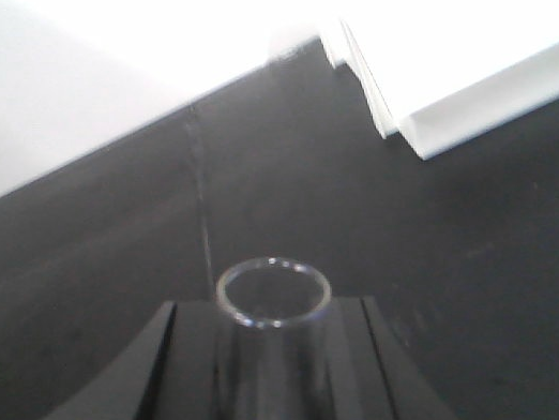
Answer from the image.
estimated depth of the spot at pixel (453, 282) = 11.2 inches.
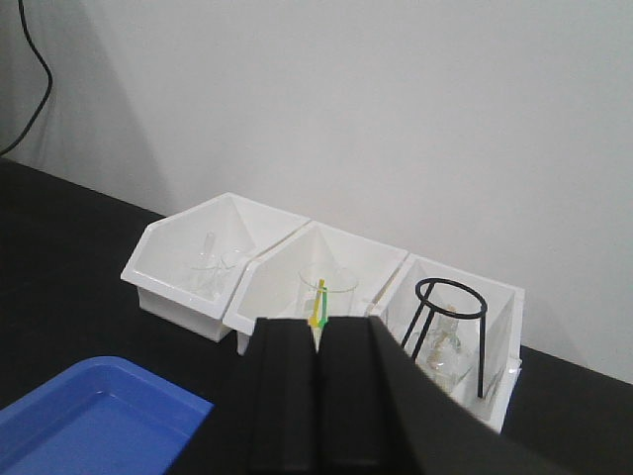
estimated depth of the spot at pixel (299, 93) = 30.2 inches.
